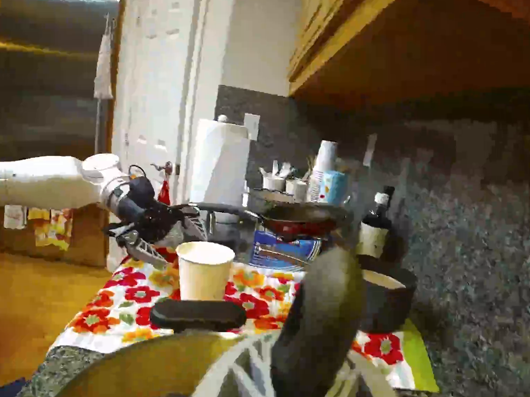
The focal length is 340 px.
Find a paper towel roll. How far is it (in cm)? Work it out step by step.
Pixel: (224, 142)
Edges: (193, 159), (246, 166)
Size in the image = √((246 - 193)² + (166 - 159)²) = 53 px
Physical size ≈ 15.1 cm
Distance from the camera = focal length · physical size / size in the image = 340 · 15.1 / 53 = 96.9 cm
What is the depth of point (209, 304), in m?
0.309
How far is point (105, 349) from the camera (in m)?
0.412
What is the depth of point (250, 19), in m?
1.393
